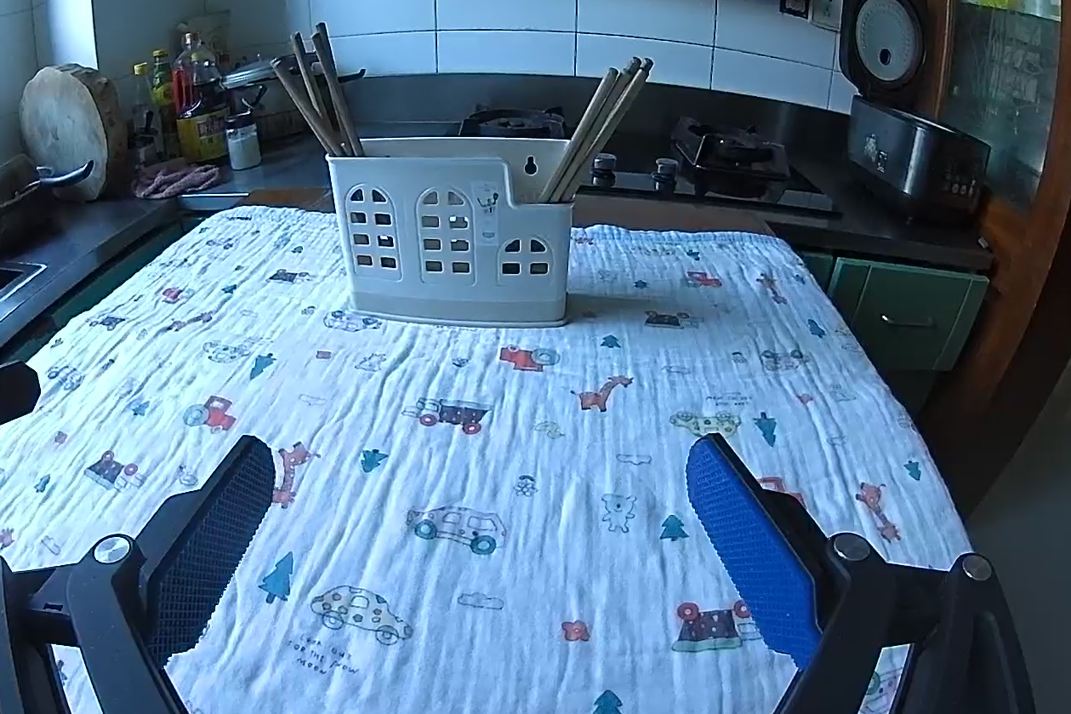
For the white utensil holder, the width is 187 mm.
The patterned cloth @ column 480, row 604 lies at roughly 224 mm from the camera.
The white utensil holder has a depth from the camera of 403 mm.
